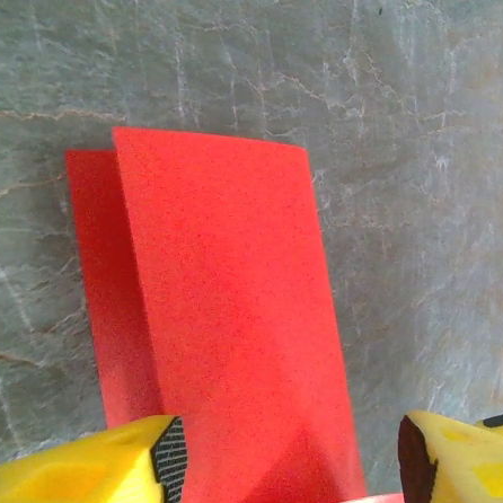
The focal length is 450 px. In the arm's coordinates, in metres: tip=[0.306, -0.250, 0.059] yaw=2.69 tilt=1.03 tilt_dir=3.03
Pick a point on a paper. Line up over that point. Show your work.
Paper: pixel (224, 316)
Where the gripper would land: (169, 394)
Offset right in the picture ≈ 0.021 m
Offset up in the picture ≈ 0.016 m
Picture right, in the arm's axes = (cos(yaw), sin(yaw)) = (cos(2.69), sin(2.69)) = (-0.900, 0.436)
Picture up, in the arm's axes = (-sin(yaw), cos(yaw)) = (-0.436, -0.900)
Move = offset right × picture right + offset up × picture up = 0.021 × (-0.900, 0.436) + 0.016 × (-0.436, -0.900) = (-0.026, -0.005) m
Target = tip + move = (0.306, -0.250) + (-0.026, -0.005) = (0.280, -0.255) m
Distance to move = √((-0.026)² + (-0.005)²) = 0.026 m
Lined up before moving (within 0.02 m)? 0.026 ≥ 0.02, so no
